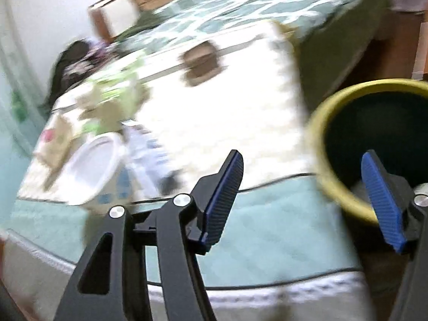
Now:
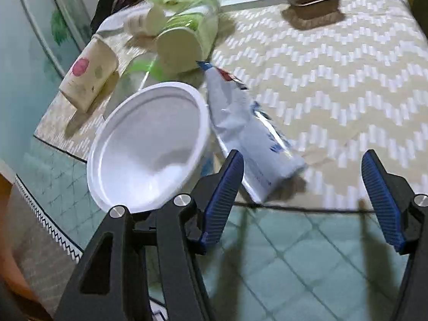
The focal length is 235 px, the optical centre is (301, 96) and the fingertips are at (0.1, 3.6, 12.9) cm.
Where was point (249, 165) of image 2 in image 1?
[149, 175]
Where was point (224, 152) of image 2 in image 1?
[135, 171]
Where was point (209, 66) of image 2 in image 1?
[127, 122]
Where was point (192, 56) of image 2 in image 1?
[120, 118]
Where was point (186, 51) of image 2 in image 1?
[115, 115]
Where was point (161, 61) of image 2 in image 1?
[100, 124]
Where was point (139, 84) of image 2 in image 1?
[86, 140]
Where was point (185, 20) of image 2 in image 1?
[112, 94]
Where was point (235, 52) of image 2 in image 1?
[149, 111]
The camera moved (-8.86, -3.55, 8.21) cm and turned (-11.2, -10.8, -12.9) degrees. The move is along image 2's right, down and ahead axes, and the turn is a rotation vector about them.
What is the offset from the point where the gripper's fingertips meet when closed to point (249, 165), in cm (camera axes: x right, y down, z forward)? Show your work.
Same point in image 1: (149, 175)
Lens distortion: too large to triangulate
Depth: about 14.1 cm
Right of the camera: about -3.3 cm
Down from the camera: about 4.3 cm
Offset = (right, down, depth) - fingertips = (-3.3, 4.3, 14.1) - (0.1, 3.6, 12.9) = (-3.4, 0.7, 1.2) cm
Is that point where the fingertips would close? maybe
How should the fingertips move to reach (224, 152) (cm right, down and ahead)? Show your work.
Same point in image 1: (135, 171)
Lens distortion: too large to triangulate
Depth: about 15.5 cm
Right of the camera: about -5.4 cm
Down from the camera: about 4.0 cm
Offset = (right, down, depth) - fingertips = (-5.4, 4.0, 15.5) - (0.1, 3.6, 12.9) = (-5.5, 0.4, 2.6) cm
Is that point where the fingertips would close? no
